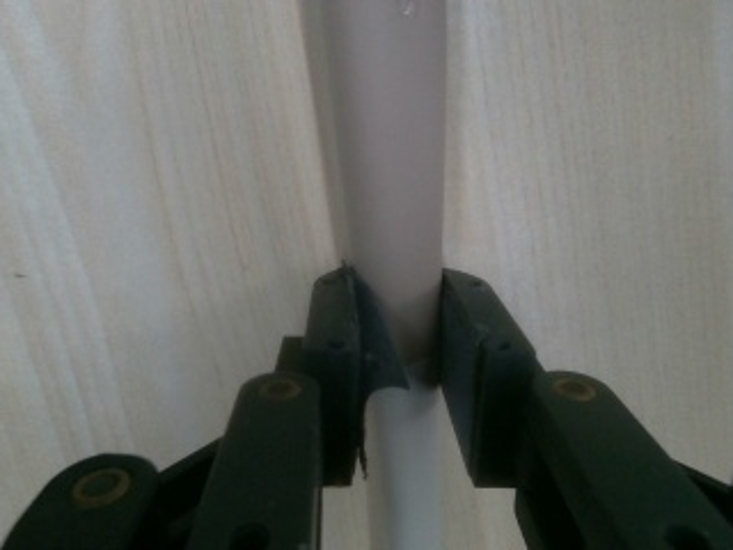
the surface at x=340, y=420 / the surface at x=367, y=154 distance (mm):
44
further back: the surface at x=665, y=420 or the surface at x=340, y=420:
surface at x=665, y=420
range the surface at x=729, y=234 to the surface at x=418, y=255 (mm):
81
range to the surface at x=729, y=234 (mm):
119
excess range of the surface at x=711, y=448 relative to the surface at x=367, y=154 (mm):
48
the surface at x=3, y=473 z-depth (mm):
117
